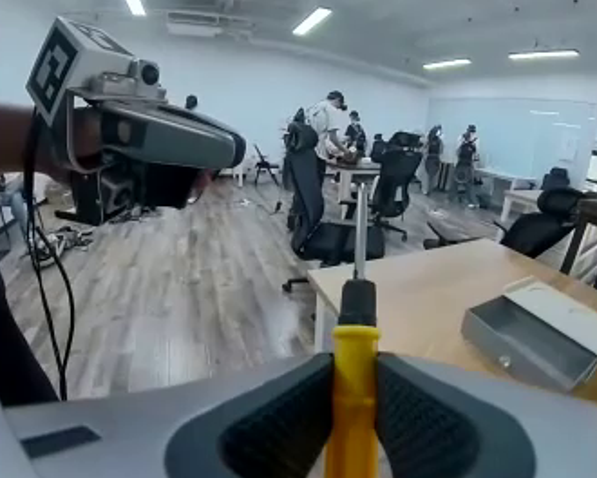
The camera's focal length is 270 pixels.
I want to know how far the container located at (552,334) is from the yellow-handled screwdriver located at (351,446). Give it in m. -> 0.57 metres
How far from the camera would you say the container located at (552,334) is, in m? -> 0.38 metres
Find the depth of the yellow-handled screwdriver located at (351,446). Give it in m. -> 0.09 metres
Depth of pixel (312,165) from the viewer, in m? -> 1.72 metres
